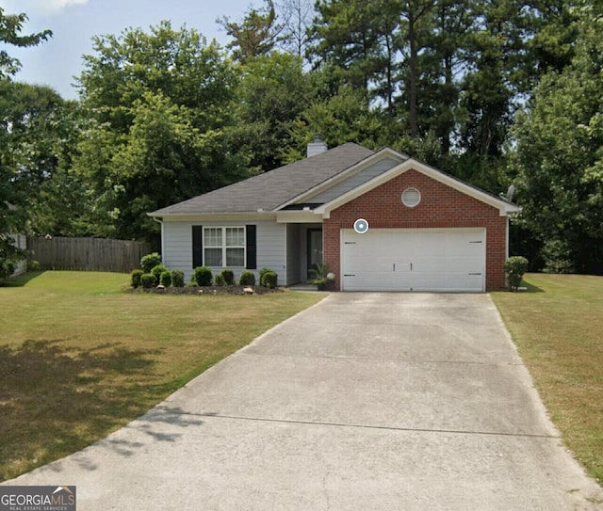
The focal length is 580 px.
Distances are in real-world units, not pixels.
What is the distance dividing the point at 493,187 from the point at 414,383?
2701cm

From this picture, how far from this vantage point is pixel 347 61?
40.0 m

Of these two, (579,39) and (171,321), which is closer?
(171,321)

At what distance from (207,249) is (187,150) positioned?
1278 cm

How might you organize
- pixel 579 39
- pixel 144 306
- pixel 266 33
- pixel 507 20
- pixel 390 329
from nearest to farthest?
pixel 390 329, pixel 144 306, pixel 579 39, pixel 507 20, pixel 266 33

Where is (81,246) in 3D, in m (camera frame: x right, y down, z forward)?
(-10.96, -0.47, 28.92)

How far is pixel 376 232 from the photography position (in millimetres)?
18344

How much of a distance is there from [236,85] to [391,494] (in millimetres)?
35452

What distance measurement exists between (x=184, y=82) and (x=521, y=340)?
30248 millimetres

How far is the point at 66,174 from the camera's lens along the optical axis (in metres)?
8.60

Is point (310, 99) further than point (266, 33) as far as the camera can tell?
No

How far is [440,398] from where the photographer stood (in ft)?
21.2

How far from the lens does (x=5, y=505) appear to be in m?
4.02

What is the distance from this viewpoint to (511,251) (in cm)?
3011

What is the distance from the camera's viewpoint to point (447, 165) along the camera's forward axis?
3416 centimetres

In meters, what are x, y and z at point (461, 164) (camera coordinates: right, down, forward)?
(9.75, -5.58, 35.44)

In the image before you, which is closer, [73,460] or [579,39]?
[73,460]

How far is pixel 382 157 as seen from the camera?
21078 millimetres

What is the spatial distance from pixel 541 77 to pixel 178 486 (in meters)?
33.2

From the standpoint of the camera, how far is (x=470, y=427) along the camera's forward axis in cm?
552

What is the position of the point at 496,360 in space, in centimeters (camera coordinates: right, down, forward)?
(276, 150, 824)

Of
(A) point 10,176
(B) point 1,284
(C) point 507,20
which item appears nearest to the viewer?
(A) point 10,176

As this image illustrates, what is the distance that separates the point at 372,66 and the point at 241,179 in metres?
11.6
